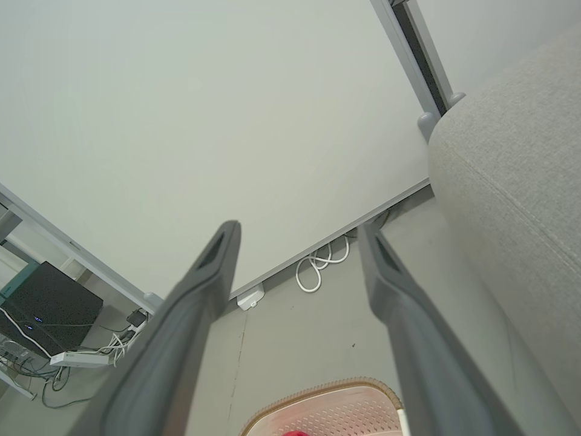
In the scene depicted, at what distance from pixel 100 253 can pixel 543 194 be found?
1.00 metres

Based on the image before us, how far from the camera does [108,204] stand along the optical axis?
2.559ft

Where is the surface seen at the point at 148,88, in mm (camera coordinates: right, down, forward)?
(-303, -278, 632)

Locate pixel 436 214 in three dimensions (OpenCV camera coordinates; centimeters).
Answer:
(38.4, -1.1, 76.1)

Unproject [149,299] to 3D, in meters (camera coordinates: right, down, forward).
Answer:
(-0.449, 0.259, 0.951)

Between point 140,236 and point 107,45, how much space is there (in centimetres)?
47.2

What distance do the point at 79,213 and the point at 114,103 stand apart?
1.082 ft

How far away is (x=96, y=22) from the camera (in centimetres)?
56.4

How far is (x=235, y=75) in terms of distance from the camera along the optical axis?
0.62 meters

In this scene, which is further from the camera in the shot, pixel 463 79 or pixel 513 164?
pixel 463 79

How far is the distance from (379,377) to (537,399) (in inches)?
9.82

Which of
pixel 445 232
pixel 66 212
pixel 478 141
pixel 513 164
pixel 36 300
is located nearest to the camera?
pixel 513 164

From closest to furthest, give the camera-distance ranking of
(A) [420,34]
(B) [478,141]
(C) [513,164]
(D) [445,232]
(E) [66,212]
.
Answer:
(C) [513,164]
(B) [478,141]
(A) [420,34]
(D) [445,232]
(E) [66,212]

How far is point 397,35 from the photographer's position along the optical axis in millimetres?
587

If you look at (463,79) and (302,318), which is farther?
(302,318)

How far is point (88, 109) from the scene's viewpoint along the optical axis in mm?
653

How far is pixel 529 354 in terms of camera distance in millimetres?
431

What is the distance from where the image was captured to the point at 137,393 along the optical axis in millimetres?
55

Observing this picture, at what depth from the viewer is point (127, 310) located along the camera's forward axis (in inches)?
66.59

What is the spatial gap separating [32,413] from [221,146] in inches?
71.42

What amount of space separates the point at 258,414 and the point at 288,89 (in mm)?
623

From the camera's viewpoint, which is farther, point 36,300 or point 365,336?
point 36,300

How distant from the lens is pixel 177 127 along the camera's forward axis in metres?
0.68
